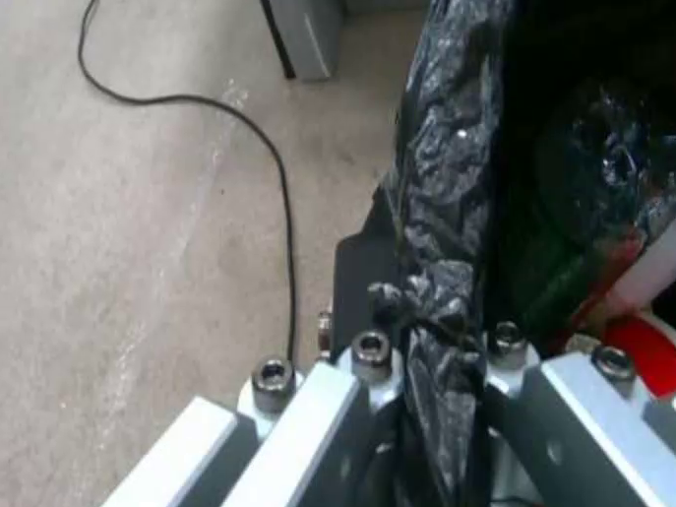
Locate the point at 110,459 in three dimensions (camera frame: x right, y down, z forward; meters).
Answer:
(-0.224, 0.152, 0.476)

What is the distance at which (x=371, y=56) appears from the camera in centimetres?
66.5

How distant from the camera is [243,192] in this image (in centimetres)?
60.1

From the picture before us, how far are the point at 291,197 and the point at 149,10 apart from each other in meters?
0.517

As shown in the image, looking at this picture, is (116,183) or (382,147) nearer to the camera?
(382,147)

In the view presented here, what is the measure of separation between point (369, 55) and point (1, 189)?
1.908 ft

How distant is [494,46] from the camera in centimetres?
11.5

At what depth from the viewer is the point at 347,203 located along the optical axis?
0.551 meters

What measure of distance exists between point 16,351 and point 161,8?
0.530 metres

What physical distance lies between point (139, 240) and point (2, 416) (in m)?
0.204

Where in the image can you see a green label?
(560, 289)

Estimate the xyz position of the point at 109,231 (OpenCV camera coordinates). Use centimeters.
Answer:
(-30.0, -2.1, 62.8)

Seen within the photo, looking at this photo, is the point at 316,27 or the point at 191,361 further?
the point at 316,27

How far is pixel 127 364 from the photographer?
522 mm

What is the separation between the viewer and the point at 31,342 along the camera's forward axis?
572 mm

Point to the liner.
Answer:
(441, 266)

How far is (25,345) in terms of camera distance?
0.573 metres

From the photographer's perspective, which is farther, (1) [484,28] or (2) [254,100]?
(2) [254,100]

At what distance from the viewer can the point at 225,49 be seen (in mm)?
760
